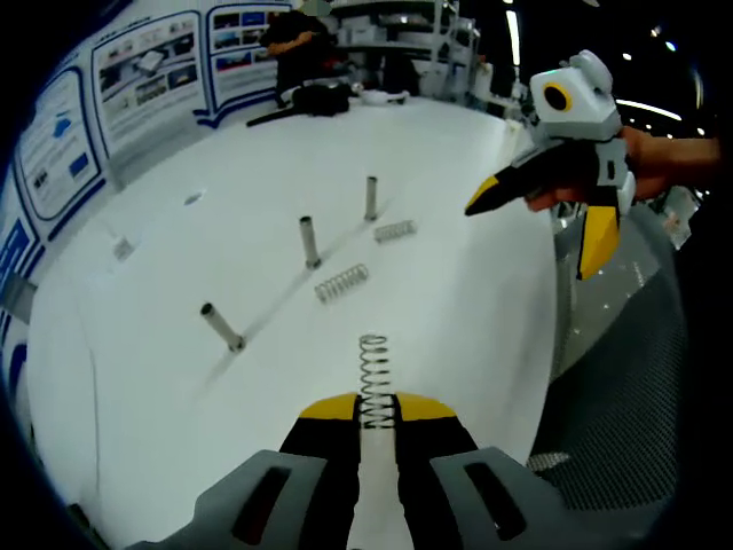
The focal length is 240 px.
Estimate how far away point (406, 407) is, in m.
0.091
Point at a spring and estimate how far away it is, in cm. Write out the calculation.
Position in the image: (355, 275)
Opposite edges: (317, 296), (366, 269)
Apparent size = sqrt((366 - 317)^2 + (296 - 269)^2) = 56 px
Real size ≈ 5.6 cm
Depth = focal length * real size / apparent size = 240 * 5.6 / 56 = 24.0 cm
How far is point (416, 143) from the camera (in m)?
0.535
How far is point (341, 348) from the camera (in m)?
0.196
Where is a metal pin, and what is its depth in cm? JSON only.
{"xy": [235, 343], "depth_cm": 17.9}
